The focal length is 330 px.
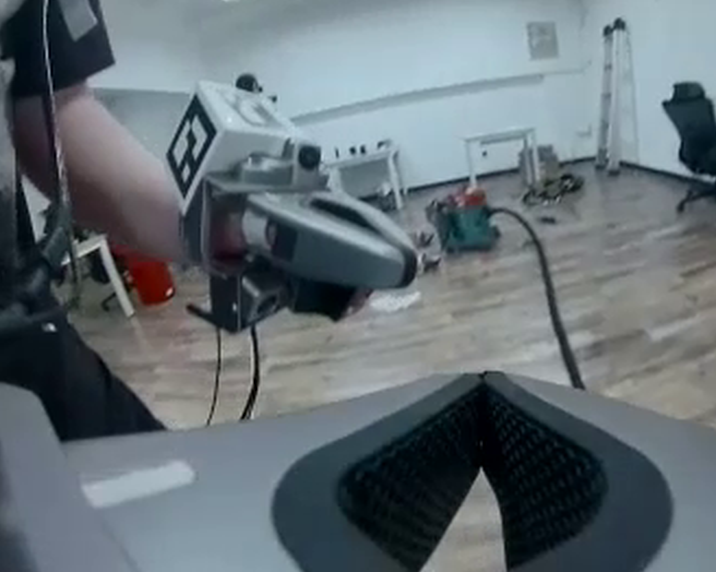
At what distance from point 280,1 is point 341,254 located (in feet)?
17.84

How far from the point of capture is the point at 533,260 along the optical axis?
6.226ft

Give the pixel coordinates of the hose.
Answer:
(551, 291)

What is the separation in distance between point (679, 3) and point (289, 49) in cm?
485.3

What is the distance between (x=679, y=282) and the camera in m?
1.13

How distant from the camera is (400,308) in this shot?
6.358 ft

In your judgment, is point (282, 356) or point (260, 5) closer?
point (282, 356)

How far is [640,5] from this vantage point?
1734 millimetres

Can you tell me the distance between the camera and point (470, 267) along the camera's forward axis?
2.11 meters

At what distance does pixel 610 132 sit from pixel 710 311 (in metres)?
3.20

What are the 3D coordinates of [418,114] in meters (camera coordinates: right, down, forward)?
(0.729, -2.412, 4.260)

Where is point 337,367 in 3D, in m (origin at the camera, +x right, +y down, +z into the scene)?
(-0.105, 0.385, 1.649)

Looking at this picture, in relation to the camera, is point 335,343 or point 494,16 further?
point 494,16

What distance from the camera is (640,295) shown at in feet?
3.92

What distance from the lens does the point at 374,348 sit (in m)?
1.69

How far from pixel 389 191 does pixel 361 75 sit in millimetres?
1773

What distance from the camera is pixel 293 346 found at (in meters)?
1.95
